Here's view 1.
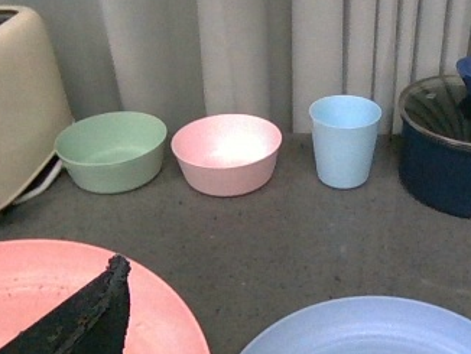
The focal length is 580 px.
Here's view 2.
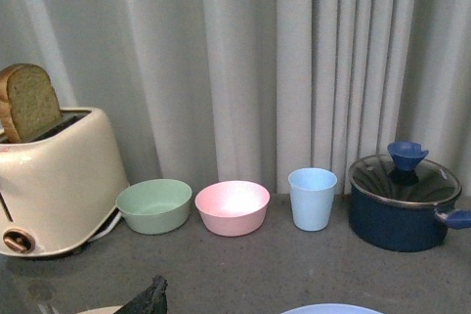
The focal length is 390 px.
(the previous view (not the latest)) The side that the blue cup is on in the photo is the right.
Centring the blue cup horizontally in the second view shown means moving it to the left.
